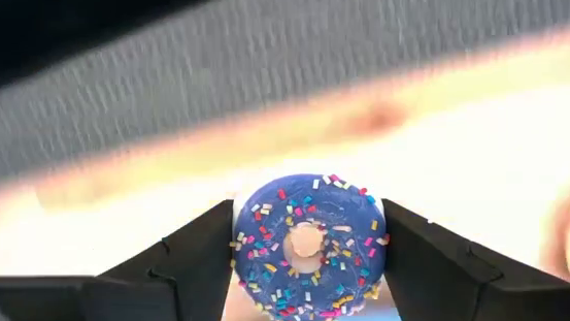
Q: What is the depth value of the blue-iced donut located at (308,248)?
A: 94 millimetres
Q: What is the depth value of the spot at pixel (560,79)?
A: 161 millimetres
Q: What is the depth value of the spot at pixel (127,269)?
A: 62 millimetres
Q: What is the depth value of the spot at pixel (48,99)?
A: 164 millimetres
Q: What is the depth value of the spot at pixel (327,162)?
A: 172 millimetres
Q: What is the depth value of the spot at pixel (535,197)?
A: 178 millimetres
